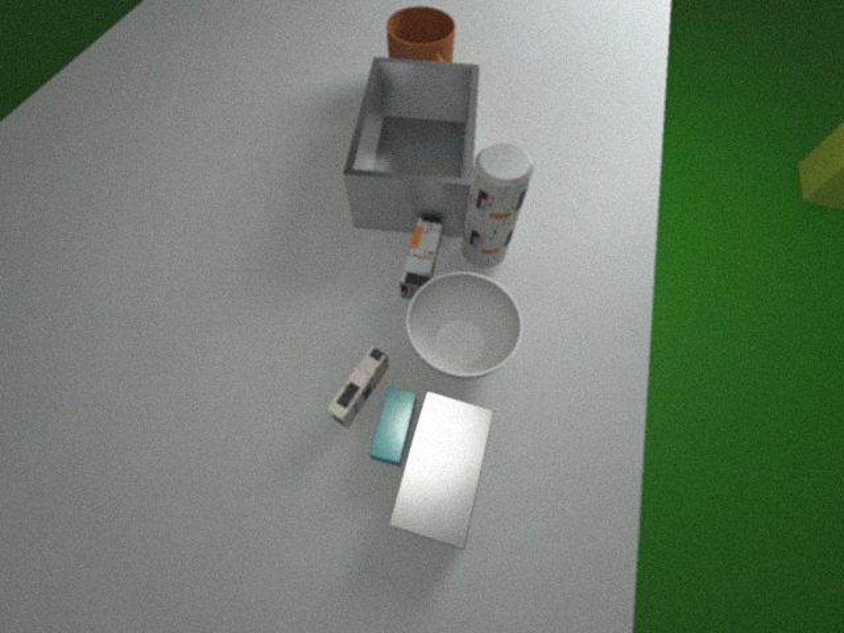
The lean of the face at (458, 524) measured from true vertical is 90°.
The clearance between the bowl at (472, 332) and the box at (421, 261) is 0.8 cm.
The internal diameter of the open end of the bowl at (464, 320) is 10.4 cm.
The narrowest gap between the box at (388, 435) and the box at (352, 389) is 1.6 cm.
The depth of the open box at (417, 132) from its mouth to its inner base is 7.6 cm.
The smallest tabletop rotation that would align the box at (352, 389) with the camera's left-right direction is 59°.
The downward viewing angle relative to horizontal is 63°.
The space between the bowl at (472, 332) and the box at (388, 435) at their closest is 2.6 cm.
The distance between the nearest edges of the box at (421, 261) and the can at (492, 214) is 2.4 cm.
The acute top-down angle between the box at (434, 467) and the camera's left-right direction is 74°.
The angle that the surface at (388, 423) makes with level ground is 0°.
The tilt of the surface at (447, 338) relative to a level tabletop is 0°.
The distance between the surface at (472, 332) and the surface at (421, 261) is 9.3 cm.
